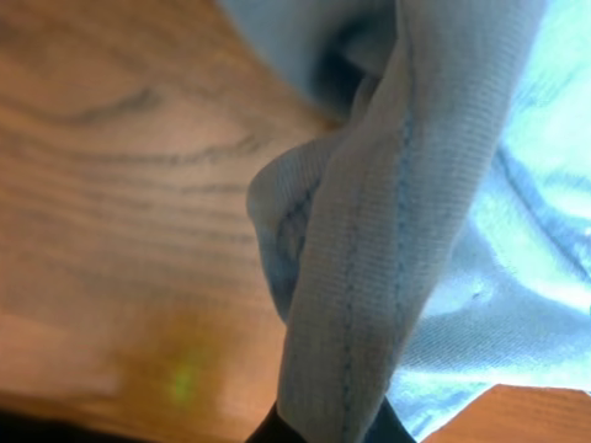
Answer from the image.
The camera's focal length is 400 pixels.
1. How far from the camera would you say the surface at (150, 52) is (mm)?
About 106 mm
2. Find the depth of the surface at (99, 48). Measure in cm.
About 10.6 cm
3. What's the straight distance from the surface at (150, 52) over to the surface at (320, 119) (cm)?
About 4.7 cm
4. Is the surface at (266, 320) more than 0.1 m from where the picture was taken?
Yes
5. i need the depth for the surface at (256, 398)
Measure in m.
About 0.204 m
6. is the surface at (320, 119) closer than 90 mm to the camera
No
